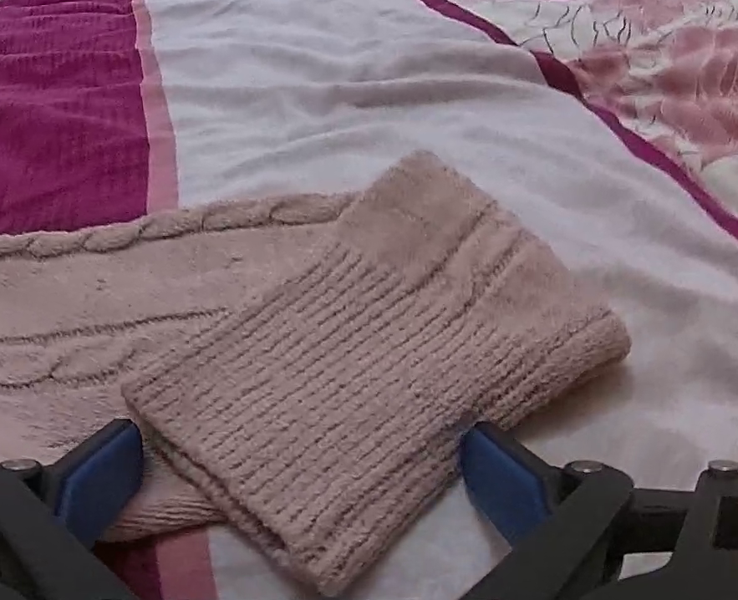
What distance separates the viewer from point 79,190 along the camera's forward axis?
25.5cm

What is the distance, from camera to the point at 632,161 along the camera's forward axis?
247 millimetres

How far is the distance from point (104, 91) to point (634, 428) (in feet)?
1.074

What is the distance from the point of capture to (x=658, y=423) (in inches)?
6.32

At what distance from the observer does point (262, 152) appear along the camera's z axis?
0.871 ft

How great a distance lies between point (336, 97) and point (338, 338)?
6.68 inches

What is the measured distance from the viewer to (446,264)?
18.9 cm

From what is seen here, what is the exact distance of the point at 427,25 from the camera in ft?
1.194

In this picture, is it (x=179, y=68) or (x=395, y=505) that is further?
(x=179, y=68)

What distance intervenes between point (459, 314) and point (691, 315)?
3.17 inches

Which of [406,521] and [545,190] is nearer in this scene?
[406,521]

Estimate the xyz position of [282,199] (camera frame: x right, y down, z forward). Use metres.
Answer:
(-0.031, -0.037, 0.225)

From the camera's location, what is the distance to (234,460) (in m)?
0.142

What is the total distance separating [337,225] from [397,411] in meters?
0.072

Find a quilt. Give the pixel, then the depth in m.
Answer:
(287, 39), 0.359 m

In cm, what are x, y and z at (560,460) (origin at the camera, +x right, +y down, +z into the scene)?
(5.1, 4.2, 15.5)

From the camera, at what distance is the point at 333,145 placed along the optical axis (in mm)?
268

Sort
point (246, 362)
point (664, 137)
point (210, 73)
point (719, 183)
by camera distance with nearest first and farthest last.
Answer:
point (246, 362) → point (719, 183) → point (664, 137) → point (210, 73)
